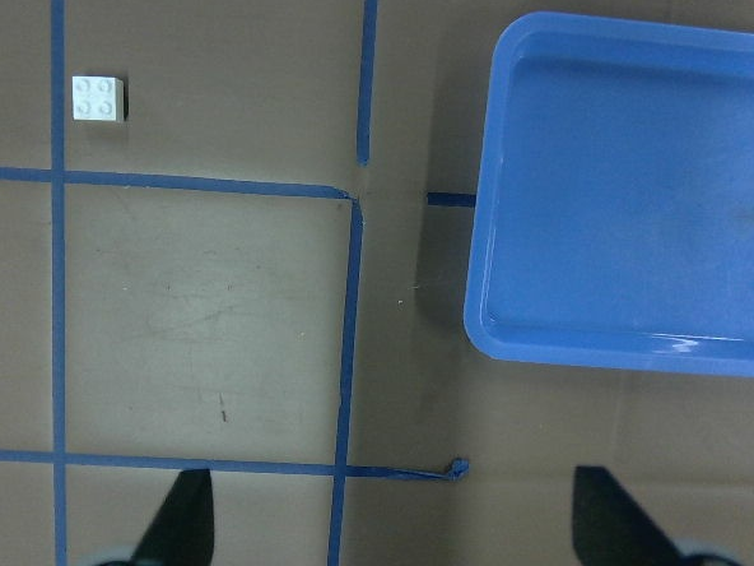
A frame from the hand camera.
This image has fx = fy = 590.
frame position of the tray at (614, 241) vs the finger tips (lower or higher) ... higher
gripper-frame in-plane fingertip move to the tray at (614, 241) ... right 20.6 centimeters, then up 4.0 centimeters
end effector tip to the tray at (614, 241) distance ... 39.3 centimeters
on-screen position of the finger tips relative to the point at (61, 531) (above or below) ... above
